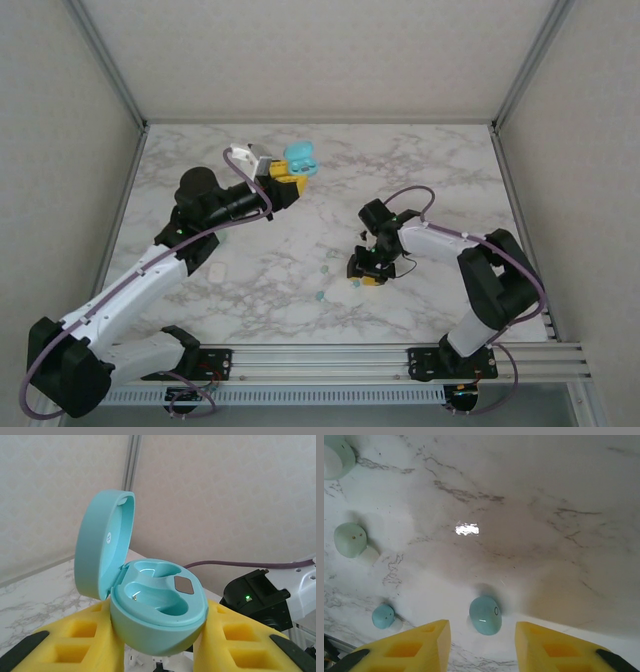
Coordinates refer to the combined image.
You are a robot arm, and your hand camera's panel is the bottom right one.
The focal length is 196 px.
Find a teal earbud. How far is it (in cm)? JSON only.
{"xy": [485, 614], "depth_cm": 9.6}
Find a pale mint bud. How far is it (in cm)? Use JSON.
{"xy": [350, 539], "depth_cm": 10.5}
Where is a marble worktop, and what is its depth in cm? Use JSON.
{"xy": [546, 509], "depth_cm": 6.7}
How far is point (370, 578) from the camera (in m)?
0.143
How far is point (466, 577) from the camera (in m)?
0.102
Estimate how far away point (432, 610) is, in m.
0.134
